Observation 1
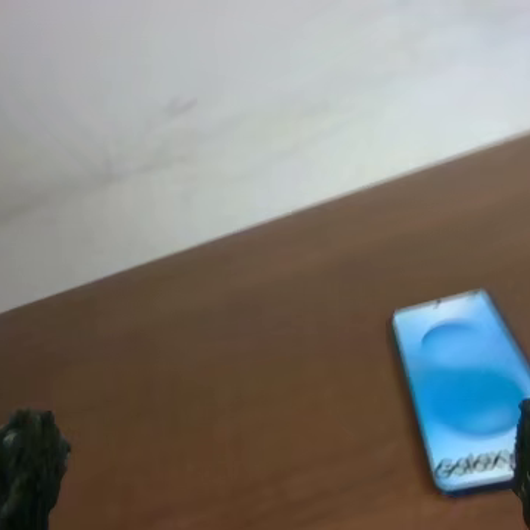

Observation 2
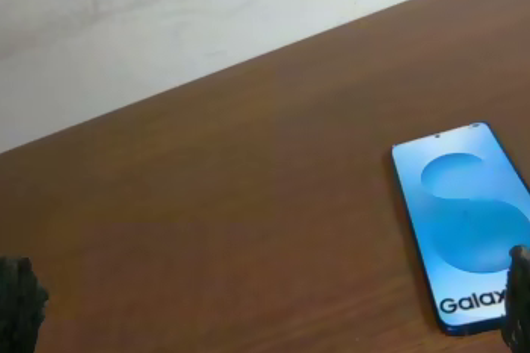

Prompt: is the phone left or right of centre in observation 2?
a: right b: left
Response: a

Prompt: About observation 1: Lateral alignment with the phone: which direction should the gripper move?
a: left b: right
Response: b

